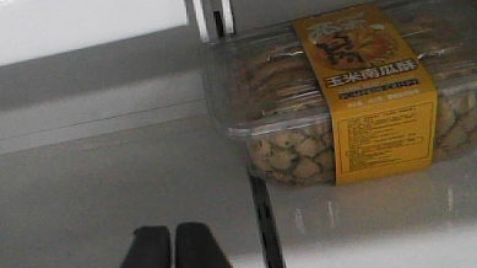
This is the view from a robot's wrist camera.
Operator: Is the yellow label small enough across to fit a 100 mm opening?
(A) Yes
(B) No
Robot: (A) Yes
